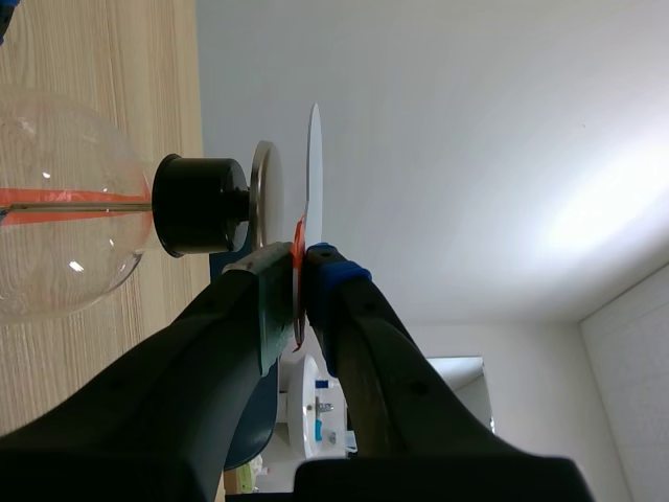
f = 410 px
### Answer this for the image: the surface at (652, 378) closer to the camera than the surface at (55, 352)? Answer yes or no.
no

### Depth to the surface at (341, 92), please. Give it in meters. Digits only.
1.18

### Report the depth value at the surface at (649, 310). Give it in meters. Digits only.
2.14

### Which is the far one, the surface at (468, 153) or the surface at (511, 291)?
surface at (511, 291)

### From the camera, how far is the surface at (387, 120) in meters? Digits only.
1.28

